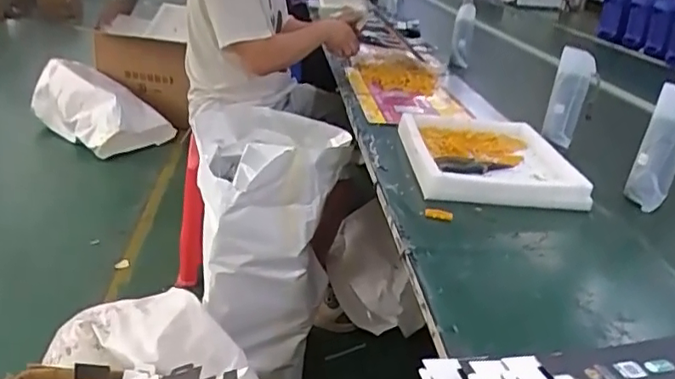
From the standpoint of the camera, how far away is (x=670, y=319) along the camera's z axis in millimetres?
752

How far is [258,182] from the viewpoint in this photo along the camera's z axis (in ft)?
4.203

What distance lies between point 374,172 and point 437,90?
2.166ft

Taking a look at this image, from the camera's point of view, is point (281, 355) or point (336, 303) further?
point (336, 303)

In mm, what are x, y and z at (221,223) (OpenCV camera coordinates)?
(-264, 76, 1305)

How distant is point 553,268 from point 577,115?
652mm

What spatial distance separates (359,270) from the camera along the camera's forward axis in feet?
5.988

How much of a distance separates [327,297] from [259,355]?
17.60 inches

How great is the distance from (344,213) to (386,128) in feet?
1.889

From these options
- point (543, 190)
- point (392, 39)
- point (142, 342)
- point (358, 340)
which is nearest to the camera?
point (543, 190)

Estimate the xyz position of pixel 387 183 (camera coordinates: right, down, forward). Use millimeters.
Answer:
(91, -12, 1055)

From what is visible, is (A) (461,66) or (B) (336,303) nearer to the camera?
(B) (336,303)

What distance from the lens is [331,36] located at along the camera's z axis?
2.074 meters

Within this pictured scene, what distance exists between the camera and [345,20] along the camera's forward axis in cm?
204.1

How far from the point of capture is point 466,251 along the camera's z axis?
817mm

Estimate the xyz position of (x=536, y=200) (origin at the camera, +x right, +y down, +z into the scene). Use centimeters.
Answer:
(35.0, 2.0, 100.8)

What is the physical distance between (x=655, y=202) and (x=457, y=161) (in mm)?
367

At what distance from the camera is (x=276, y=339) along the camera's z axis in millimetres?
1458

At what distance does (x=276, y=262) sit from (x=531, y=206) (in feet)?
1.999

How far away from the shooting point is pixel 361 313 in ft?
6.084

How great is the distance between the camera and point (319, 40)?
2.076m

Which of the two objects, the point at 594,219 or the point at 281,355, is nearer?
the point at 594,219

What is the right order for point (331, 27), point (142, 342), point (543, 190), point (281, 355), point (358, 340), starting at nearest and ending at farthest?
point (543, 190)
point (142, 342)
point (281, 355)
point (358, 340)
point (331, 27)
